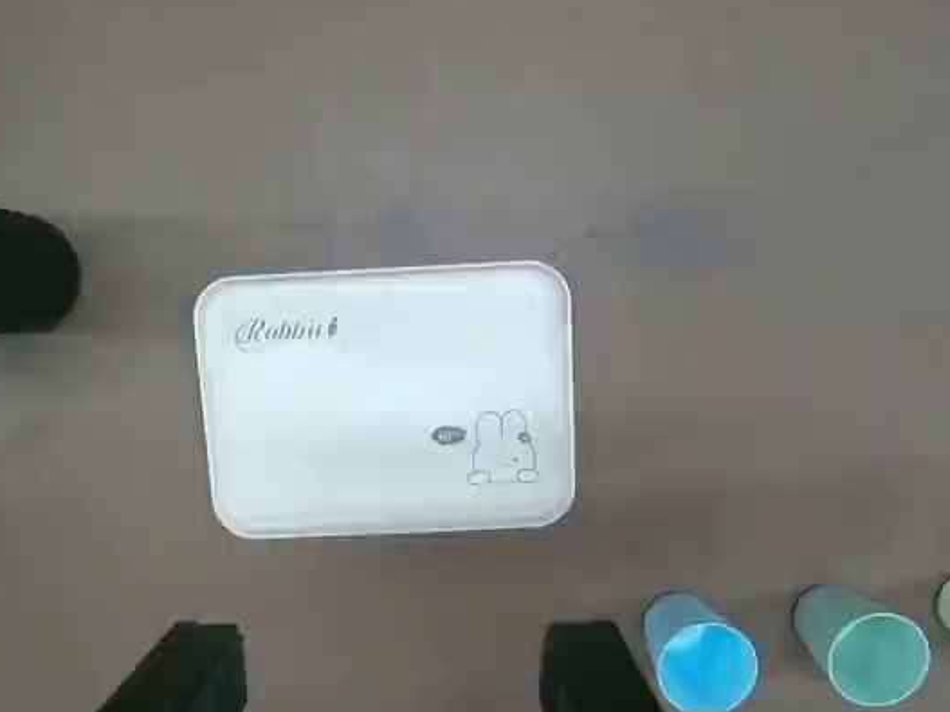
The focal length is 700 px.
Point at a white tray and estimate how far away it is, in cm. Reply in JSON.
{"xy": [386, 399], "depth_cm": 58.7}
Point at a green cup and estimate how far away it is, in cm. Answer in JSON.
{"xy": [866, 648], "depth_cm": 56.0}
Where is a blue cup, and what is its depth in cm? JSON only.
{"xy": [703, 660], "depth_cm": 54.7}
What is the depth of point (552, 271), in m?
0.56
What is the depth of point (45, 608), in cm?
62.3
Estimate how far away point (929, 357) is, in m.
0.57
